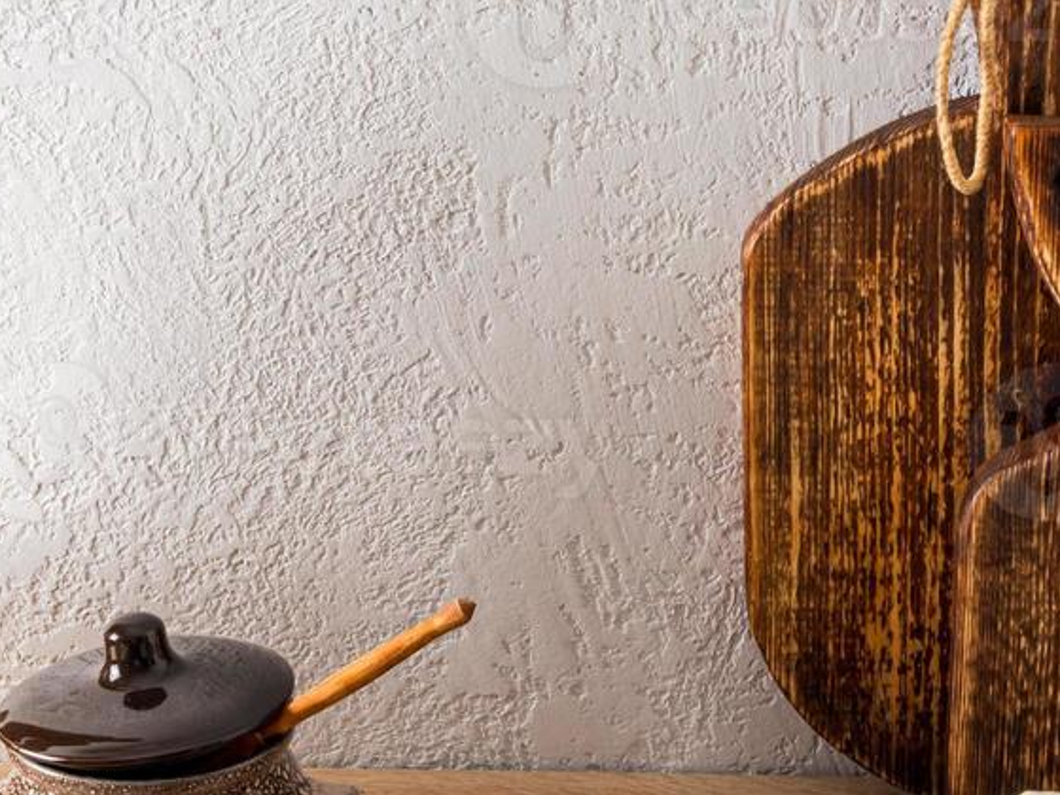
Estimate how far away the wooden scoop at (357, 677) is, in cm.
79.5
